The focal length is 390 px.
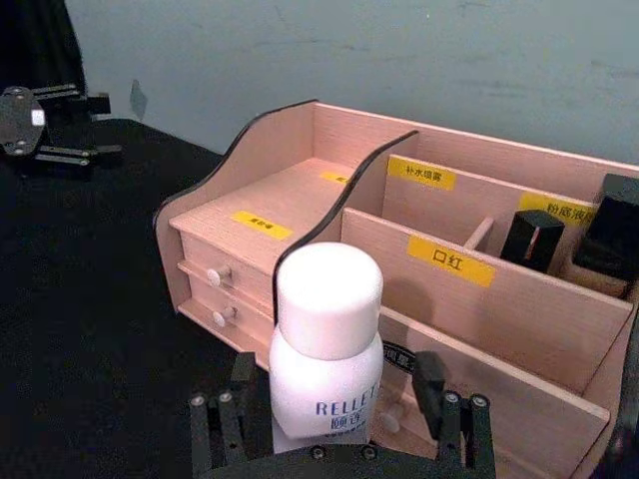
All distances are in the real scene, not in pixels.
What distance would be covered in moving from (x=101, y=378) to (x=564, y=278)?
0.967 ft

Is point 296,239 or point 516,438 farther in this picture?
point 296,239

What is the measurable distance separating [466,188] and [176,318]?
24.0 centimetres

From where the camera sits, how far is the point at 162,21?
0.61m

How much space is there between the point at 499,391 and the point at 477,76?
28.4cm

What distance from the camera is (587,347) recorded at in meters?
0.20

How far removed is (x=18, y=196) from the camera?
49.2cm

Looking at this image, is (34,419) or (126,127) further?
(126,127)

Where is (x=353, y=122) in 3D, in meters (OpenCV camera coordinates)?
(0.033, -0.106, 0.354)

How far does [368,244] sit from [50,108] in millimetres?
306

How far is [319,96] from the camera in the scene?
18.51 inches

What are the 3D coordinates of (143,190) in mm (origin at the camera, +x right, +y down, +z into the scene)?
(-230, -66, 519)

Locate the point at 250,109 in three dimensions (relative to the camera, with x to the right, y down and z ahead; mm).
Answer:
(-95, -186, 558)

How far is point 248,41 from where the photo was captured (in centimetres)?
50.9

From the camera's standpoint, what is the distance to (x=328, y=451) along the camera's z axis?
0.332 feet

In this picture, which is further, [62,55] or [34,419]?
[62,55]

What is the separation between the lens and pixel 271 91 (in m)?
0.52

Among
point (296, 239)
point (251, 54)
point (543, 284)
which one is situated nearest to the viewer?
point (543, 284)

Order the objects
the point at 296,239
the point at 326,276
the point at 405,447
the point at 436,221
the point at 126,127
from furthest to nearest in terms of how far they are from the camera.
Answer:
the point at 126,127 > the point at 436,221 > the point at 296,239 > the point at 405,447 > the point at 326,276

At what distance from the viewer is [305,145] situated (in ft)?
1.25

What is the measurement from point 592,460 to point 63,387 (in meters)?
0.29

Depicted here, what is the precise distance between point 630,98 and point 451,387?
26.1 cm

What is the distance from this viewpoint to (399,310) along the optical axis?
26.2 cm
